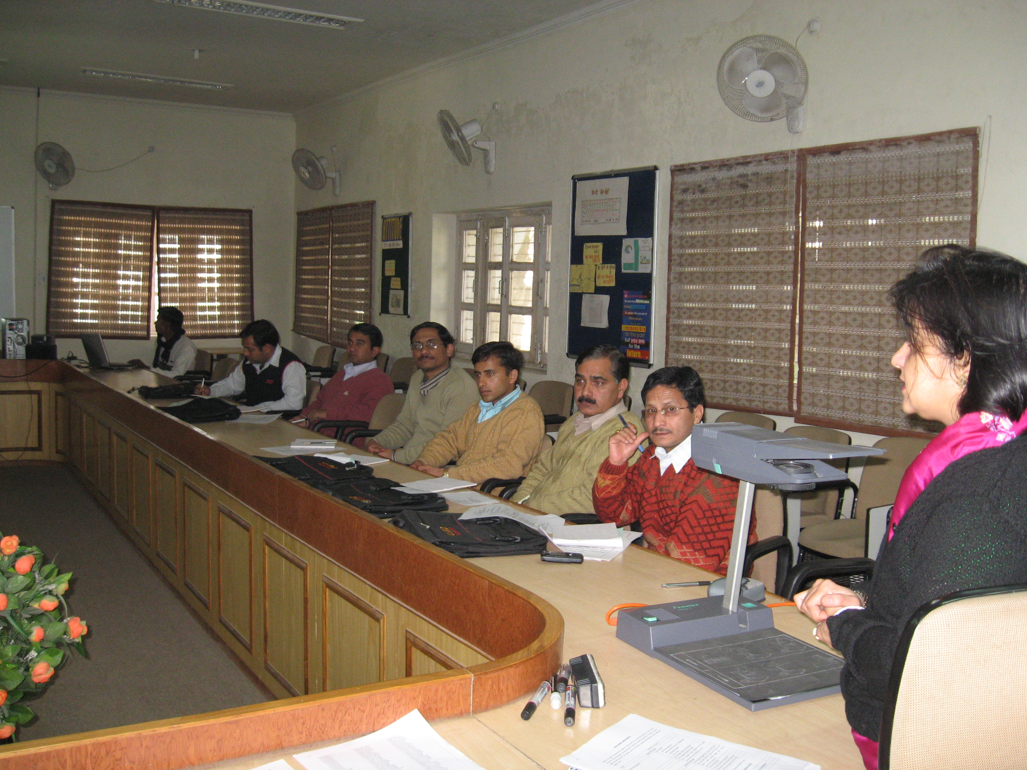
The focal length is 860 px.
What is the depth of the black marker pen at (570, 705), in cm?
137.4
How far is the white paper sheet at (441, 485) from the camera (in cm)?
321.3
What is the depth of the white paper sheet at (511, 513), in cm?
265.8
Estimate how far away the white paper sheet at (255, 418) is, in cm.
486.7
